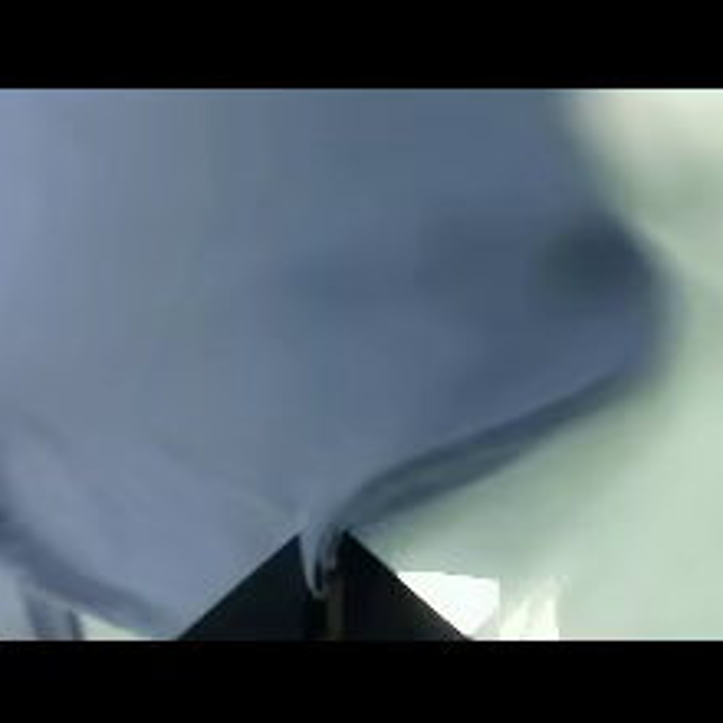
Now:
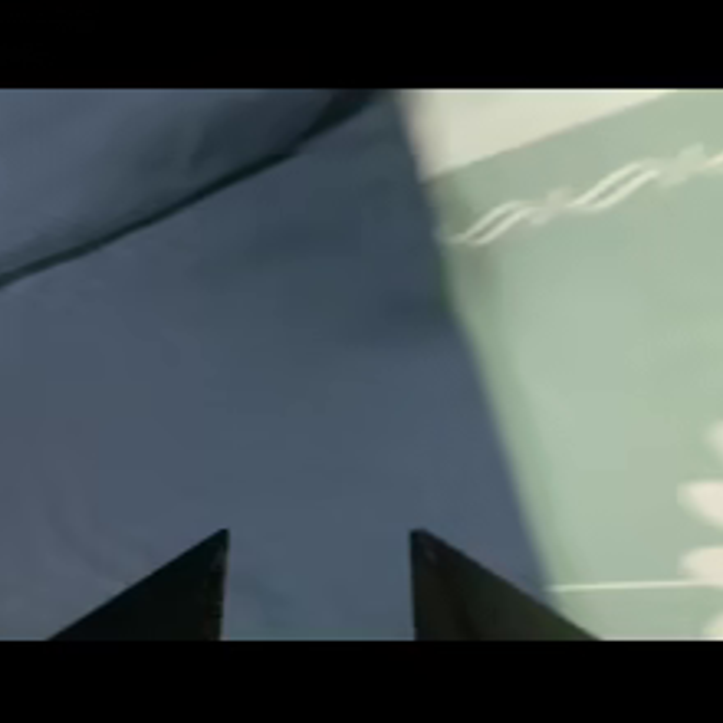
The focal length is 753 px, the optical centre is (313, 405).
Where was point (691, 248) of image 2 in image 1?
out of view
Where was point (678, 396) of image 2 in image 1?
out of view
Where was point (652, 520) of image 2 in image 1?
out of view
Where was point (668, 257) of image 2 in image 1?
out of view
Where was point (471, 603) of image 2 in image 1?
on the gripper
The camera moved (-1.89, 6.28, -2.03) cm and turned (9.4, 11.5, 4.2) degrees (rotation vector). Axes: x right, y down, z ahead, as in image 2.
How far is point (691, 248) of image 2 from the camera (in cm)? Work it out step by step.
Match in image 1: out of view, so can't triangulate
Estimated depth ≈ 20.4 cm
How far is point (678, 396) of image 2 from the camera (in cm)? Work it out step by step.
Match in image 1: out of view, so can't triangulate
Estimated depth ≈ 21.5 cm
